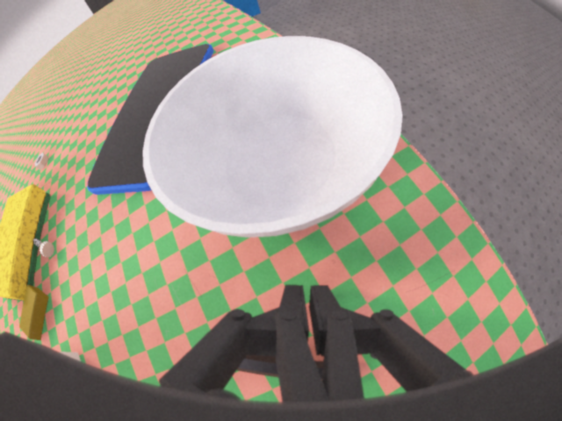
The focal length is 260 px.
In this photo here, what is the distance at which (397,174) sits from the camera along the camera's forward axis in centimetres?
12.3

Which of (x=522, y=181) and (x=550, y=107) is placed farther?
(x=550, y=107)

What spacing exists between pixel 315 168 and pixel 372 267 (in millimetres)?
55

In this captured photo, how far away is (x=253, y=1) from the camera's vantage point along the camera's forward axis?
147.2 cm

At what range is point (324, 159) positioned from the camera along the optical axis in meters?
0.13

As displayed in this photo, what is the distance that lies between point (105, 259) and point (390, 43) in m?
1.61

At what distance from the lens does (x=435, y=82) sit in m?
1.02

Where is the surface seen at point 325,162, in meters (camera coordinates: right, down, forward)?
(0.022, -0.024, 0.128)

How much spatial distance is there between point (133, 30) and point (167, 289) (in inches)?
16.47

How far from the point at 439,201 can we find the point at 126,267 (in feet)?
0.56

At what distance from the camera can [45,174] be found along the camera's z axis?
19.4cm

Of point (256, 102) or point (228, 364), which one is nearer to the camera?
point (228, 364)

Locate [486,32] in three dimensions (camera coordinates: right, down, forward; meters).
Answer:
(1.499, -1.301, 1.168)

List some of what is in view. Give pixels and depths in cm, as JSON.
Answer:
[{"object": "block", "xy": [33, 312], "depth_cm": 11.7}, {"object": "bowl", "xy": [272, 136], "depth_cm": 14.2}, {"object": "sponge", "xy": [20, 239], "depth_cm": 13.5}, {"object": "nut", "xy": [41, 160], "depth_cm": 19.4}, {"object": "bolt", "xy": [45, 247], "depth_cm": 14.0}, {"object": "phone", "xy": [134, 122], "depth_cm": 17.0}]

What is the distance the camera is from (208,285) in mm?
118

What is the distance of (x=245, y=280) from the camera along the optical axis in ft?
0.38

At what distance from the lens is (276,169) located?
13.2 centimetres
